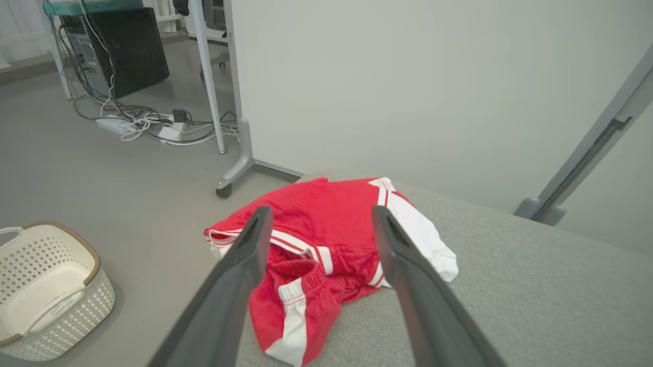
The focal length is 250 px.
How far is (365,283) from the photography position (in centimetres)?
26.4

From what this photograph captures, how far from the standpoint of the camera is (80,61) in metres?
1.29

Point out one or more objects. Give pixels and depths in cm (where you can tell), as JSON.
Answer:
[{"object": "garment", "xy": [326, 239], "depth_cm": 25.6}, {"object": "white perforated basket", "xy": [46, 290]}, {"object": "power strip", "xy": [172, 132], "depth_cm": 120.8}]

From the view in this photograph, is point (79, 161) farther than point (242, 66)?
Yes

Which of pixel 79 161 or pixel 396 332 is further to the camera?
pixel 79 161

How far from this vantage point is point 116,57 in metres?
1.30

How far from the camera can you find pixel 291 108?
0.79m

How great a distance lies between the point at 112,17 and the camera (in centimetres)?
122.5

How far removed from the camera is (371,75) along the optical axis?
2.131 feet

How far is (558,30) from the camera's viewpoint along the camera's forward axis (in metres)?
0.47

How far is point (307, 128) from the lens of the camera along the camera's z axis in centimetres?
81.0

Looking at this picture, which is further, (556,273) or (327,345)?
(556,273)

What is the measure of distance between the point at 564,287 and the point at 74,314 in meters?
0.87

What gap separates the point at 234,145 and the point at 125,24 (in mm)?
957

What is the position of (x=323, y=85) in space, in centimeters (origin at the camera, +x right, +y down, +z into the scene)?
(-0.9, -30.8, 70.8)

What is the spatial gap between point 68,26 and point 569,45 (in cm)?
201.2

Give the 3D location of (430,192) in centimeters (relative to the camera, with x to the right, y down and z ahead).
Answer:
(18.8, -0.3, 45.2)

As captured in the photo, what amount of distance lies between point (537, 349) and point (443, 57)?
581mm
